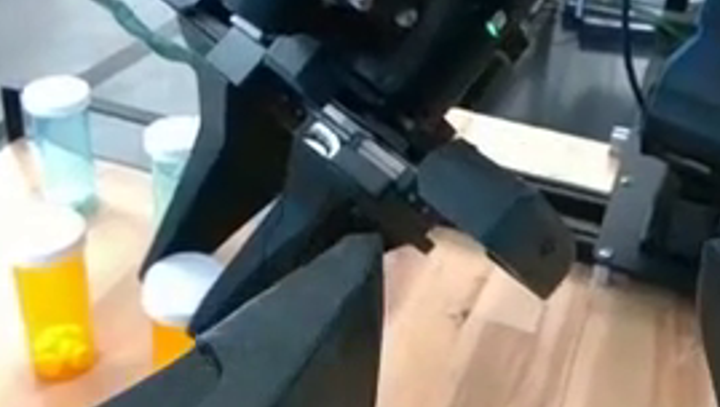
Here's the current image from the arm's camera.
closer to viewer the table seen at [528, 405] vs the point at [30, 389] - The point at [30, 389]
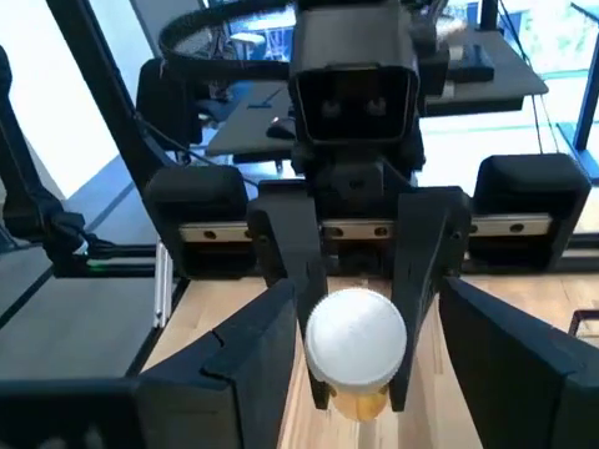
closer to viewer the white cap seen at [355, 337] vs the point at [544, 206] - The white cap seen at [355, 337]
